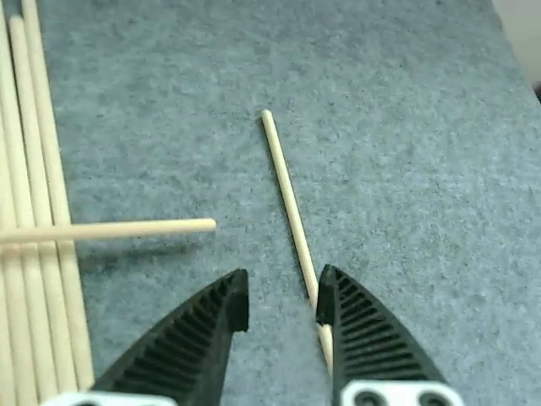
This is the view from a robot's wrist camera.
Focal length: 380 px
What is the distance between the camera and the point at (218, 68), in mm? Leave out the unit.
213

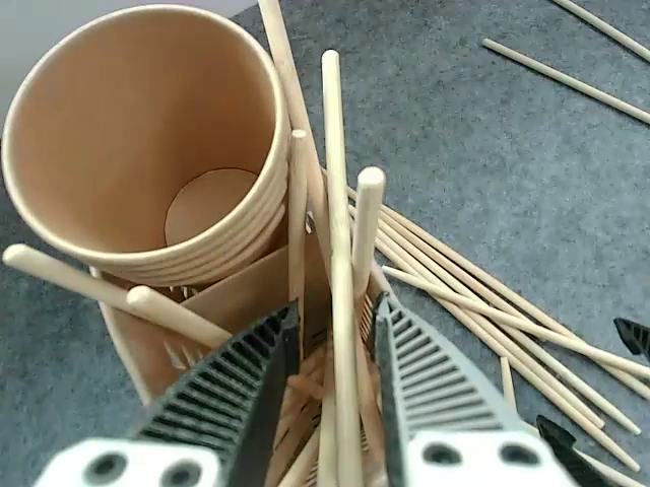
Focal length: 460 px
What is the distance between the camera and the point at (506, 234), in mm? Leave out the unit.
292

